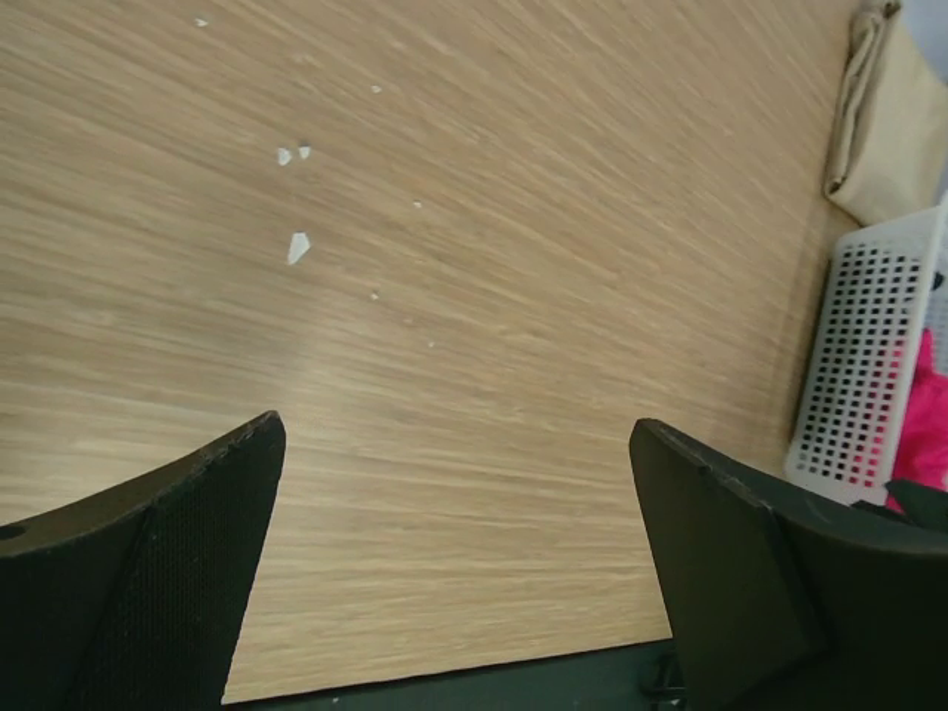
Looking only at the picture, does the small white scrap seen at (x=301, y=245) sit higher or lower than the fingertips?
higher
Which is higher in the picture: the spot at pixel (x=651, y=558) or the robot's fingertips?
the robot's fingertips
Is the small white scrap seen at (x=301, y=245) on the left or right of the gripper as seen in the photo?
left
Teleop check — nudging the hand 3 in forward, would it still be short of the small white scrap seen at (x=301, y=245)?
yes
